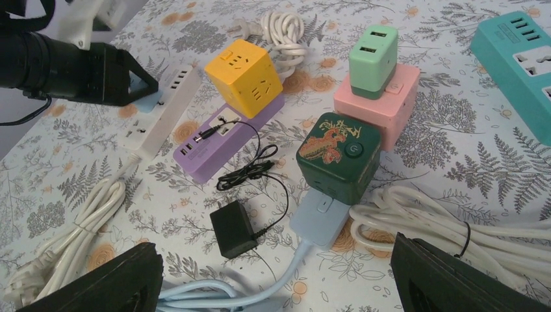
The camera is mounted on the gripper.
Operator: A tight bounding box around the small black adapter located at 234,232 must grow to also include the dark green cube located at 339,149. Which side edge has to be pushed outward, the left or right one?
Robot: Right
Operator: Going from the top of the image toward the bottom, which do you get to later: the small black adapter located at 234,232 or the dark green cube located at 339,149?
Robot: The small black adapter
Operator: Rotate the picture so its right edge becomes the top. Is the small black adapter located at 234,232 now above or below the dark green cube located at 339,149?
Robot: Below
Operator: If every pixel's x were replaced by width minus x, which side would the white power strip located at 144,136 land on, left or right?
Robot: Right
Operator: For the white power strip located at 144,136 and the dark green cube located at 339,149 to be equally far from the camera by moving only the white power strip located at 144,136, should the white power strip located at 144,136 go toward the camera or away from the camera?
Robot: Toward the camera
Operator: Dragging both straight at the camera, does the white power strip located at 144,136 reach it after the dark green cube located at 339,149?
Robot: Yes
